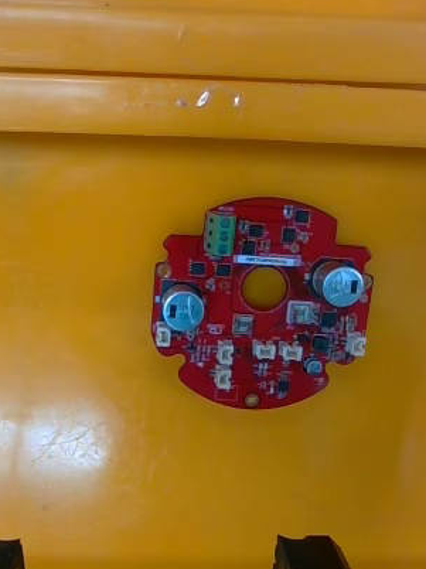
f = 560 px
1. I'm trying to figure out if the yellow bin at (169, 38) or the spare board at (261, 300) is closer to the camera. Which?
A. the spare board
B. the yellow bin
B.
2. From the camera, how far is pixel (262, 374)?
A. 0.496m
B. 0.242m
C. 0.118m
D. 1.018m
B.
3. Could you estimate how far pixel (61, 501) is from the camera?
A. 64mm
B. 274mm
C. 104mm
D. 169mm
B.
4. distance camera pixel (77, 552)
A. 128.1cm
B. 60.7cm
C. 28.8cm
C.
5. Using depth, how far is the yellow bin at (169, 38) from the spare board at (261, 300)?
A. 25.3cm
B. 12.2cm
B.
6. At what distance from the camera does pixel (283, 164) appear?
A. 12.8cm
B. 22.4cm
B.
